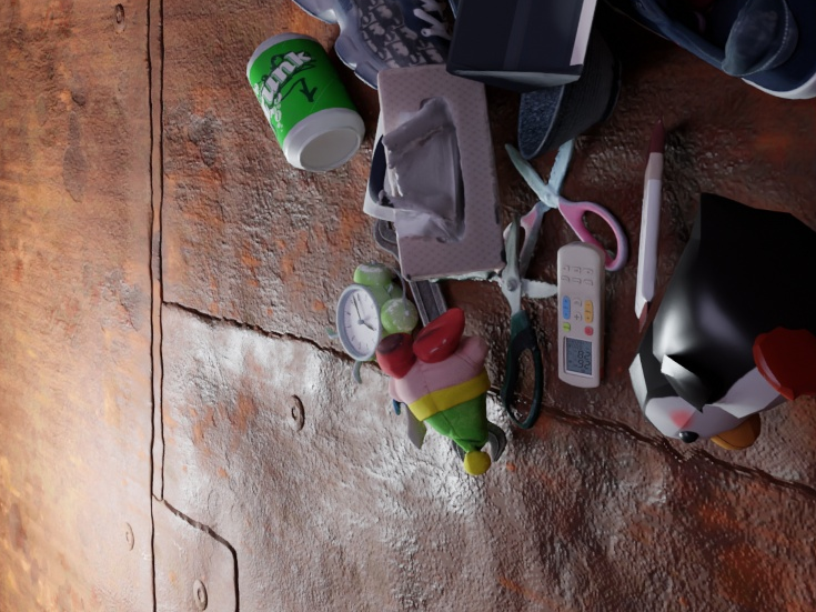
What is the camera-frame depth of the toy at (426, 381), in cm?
91.6
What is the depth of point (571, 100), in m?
0.782
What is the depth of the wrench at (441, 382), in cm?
98.0
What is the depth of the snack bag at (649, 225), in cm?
75.3
